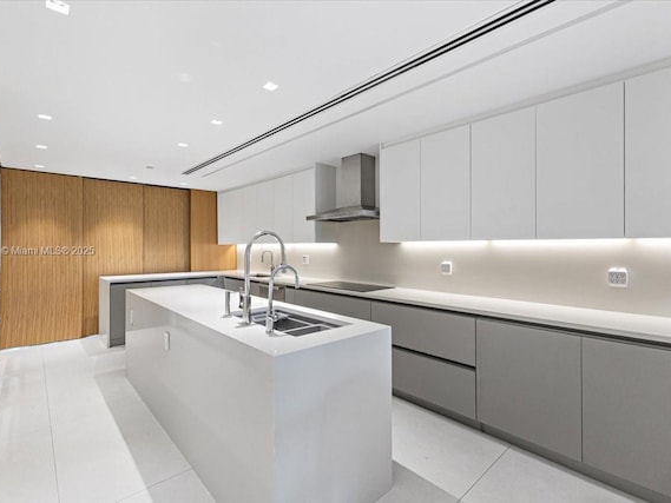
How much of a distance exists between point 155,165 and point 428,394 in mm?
3949

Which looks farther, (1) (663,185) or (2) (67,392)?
(2) (67,392)

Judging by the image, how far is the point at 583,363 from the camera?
79.8 inches

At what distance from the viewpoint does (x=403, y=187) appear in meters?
3.28

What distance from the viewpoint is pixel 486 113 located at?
2696 mm

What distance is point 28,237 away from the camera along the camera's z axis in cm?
437

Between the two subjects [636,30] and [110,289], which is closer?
[636,30]

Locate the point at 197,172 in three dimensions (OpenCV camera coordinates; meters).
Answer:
(-1.85, -1.06, 4.64)

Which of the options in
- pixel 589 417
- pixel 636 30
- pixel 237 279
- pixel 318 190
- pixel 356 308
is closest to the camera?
pixel 636 30

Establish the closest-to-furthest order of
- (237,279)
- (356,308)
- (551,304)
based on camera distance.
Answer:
(551,304)
(356,308)
(237,279)

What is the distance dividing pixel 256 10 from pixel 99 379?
356cm

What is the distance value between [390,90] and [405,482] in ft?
7.74

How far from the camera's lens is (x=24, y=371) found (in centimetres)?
352

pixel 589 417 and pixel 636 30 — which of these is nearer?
pixel 636 30

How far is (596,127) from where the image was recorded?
2202 mm

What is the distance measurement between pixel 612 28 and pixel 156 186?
5712 millimetres

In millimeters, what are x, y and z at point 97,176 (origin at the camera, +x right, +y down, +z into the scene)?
(-3348, -1059, 4803)

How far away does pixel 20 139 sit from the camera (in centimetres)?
318

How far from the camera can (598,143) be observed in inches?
86.6

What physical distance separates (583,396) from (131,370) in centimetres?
355

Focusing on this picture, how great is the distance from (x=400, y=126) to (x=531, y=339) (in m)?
1.90

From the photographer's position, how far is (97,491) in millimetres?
1828

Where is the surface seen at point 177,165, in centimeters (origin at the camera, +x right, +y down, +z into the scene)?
(-196, -106, 427)
